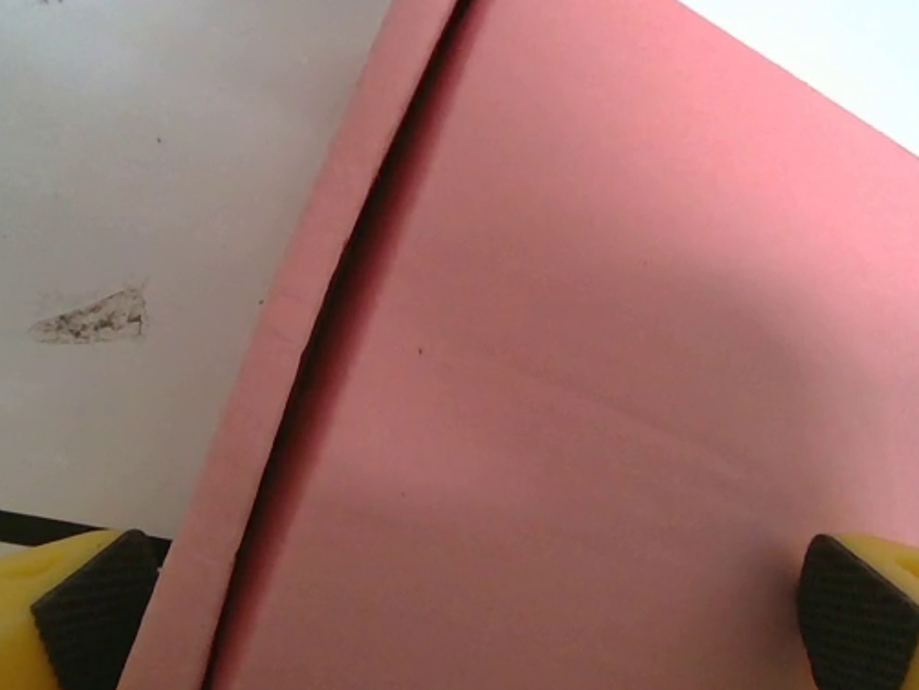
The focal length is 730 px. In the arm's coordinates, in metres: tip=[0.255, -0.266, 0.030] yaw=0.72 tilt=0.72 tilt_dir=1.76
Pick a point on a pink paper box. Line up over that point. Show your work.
Pink paper box: at (623, 323)
Where the gripper would land: (477, 567)
Gap right in the picture ~ 0.017 m
Gap up in the picture ~ 0.032 m
Picture right, in the arm's axes = (cos(yaw), sin(yaw)) = (cos(0.72), sin(0.72)) = (0.752, 0.659)
Picture up, in the arm's axes = (-sin(yaw), cos(yaw)) = (-0.659, 0.752)
Move = gap right * picture right + gap up * picture up = 0.017 * (0.752, 0.659) + 0.032 * (-0.659, 0.752) = (-0.008, 0.035) m
Goal = tip + move = (0.255, -0.266) + (-0.008, 0.035) = (0.247, -0.231) m
Length of the move = sqrt((-0.008)**2 + 0.035**2) = 0.036 m
Lined up before moving (within 0.02 m)? 0.036 >= 0.02, so no
